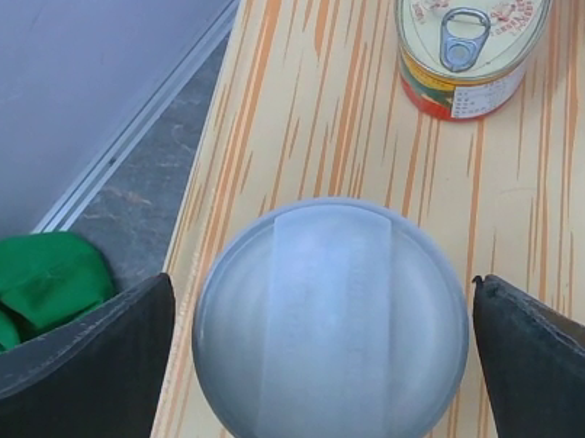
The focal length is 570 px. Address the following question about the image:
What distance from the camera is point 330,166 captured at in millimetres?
278

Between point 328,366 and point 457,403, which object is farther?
point 457,403

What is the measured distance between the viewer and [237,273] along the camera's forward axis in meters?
0.14

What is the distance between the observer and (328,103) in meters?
0.29

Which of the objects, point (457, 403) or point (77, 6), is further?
point (77, 6)

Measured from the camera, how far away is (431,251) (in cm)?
13.7

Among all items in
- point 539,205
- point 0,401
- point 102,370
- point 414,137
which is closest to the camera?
point 0,401

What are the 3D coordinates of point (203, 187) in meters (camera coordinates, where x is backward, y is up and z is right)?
(-0.280, 0.015, -0.043)

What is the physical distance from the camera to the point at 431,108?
0.27m

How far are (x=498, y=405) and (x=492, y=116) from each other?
183mm

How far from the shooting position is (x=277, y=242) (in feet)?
0.47

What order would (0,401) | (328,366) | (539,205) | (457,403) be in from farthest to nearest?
(539,205) → (457,403) → (328,366) → (0,401)

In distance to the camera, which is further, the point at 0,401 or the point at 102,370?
the point at 102,370

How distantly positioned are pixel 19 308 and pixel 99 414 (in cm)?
51.5

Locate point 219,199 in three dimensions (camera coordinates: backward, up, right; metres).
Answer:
(-0.278, 0.009, -0.035)

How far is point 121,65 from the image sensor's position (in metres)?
0.72

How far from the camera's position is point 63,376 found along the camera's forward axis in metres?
0.09

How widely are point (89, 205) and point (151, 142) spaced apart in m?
0.10

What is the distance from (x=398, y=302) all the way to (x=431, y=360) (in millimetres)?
15

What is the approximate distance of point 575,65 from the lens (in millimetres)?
273

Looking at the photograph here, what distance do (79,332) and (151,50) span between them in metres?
0.70

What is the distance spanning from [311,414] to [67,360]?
57mm

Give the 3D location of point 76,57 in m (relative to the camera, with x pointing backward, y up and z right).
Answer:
(-0.664, 0.184, -0.246)
